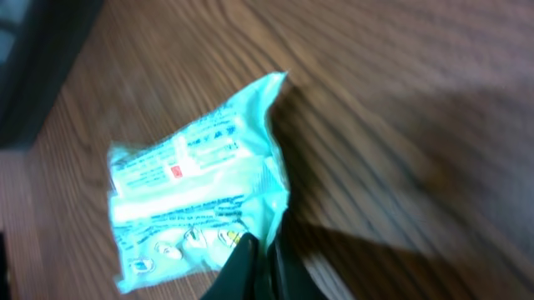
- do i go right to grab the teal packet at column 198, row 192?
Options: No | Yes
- No
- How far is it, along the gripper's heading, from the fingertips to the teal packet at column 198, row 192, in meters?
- 0.020m
